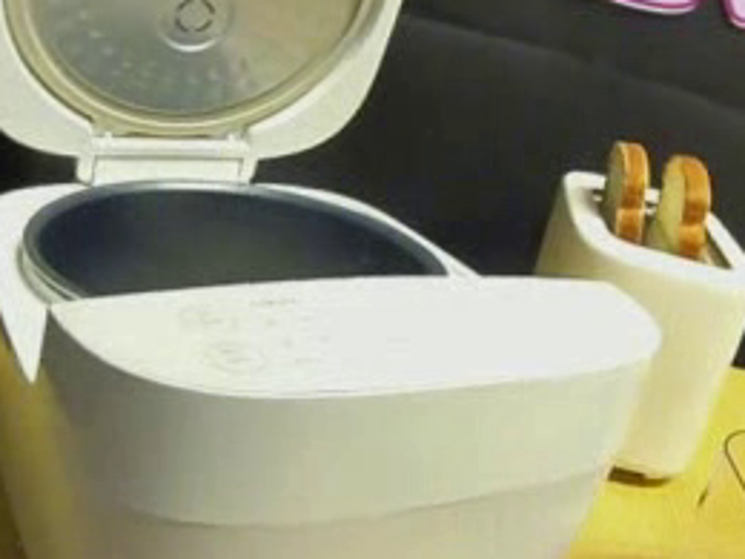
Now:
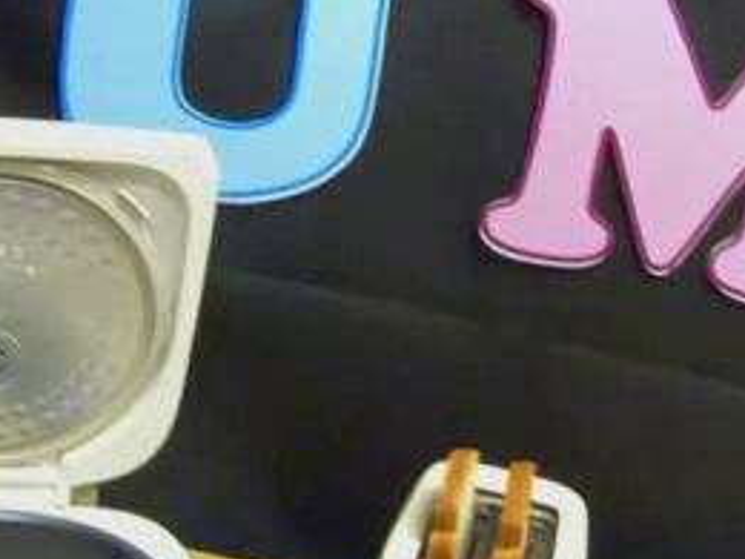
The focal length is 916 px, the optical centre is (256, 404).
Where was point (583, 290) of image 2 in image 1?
[672, 36]
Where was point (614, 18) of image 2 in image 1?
out of view
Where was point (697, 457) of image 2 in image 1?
out of view
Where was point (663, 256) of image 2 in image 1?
out of view
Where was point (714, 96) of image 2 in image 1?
out of view
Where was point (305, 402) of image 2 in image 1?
[412, 135]
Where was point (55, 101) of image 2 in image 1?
out of view
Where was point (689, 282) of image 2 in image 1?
out of view
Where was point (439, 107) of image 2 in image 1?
out of view
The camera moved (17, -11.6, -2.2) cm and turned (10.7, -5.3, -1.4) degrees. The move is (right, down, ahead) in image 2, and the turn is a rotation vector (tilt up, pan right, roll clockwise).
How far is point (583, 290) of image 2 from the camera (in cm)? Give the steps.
In image 1: (672, 36)
Lens distortion: too large to triangulate
Depth by eye ≈ 73.0 cm
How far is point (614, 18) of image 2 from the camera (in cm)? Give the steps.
In image 1: out of view, so can't triangulate
Depth by eye ≈ 66.0 cm
